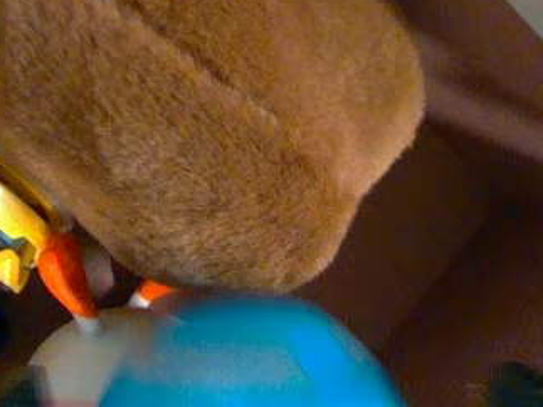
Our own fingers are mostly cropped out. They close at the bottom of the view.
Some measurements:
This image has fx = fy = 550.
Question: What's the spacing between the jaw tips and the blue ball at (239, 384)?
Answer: approx. 17 millimetres

